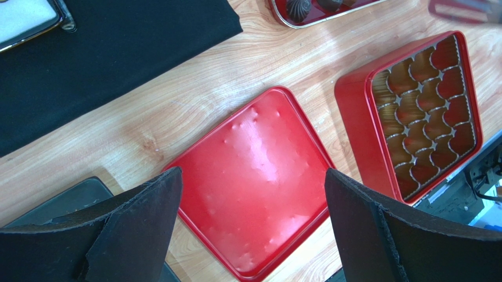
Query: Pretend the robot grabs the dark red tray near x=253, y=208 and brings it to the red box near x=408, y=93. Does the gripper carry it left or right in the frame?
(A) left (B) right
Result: B
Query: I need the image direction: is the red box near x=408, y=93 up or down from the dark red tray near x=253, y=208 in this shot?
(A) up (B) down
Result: A
